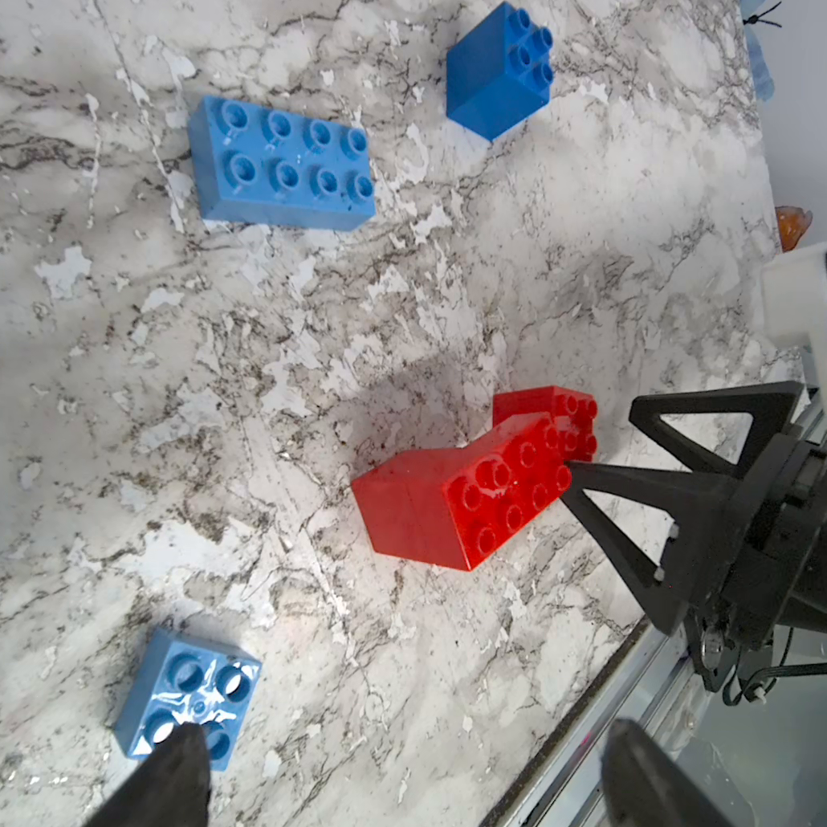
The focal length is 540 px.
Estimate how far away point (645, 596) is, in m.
0.210
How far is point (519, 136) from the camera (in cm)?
30.5
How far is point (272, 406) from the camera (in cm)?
20.8
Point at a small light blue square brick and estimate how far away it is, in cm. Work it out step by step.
Position in the image: (194, 682)
Opposite edges: (133, 685), (241, 723)
Span in the image = √((241 - 133)² + (723 - 685)²) = 114 px
Real span ≈ 3.6 cm
Depth = focal length · real span / span in the image = 540 · 3.6 / 114 = 17.1 cm
